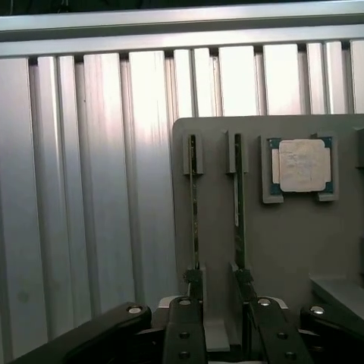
In terms of distance to the camera, which is greater: the point at x=332, y=292 or the point at x=132, y=22?
Answer:
the point at x=132, y=22
In this picture, how far from the camera is the ram at pixel x=239, y=205? Write numbers in words.
Answer:
twenty-four centimetres
From the camera's point of view, is the point at x=13, y=241 more than 11 centimetres away? Reply YES or NO.
Answer:
YES
What distance separates the square silver processor chip at pixel x=302, y=164 from the camera? Write numbers in words.
Answer:
twenty-four centimetres
Not the pixel distance, the real one: how far is the square silver processor chip at pixel x=302, y=164 from the point at x=332, y=292? Write numbers in words.
Answer:
ten centimetres
Please report the distance between the lens and the point at x=91, y=190. Write numbers in words.
Answer:
twenty-seven centimetres
